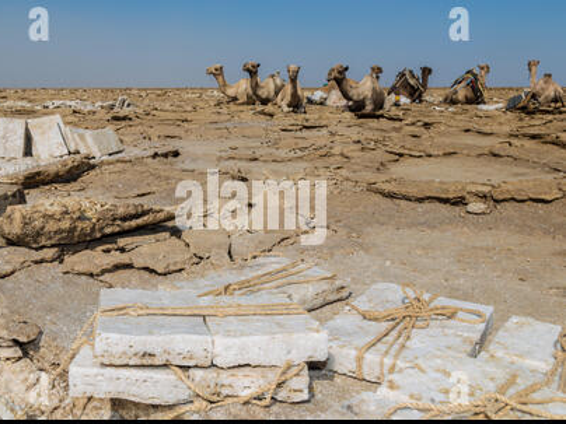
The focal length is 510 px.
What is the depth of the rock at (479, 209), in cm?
559.0
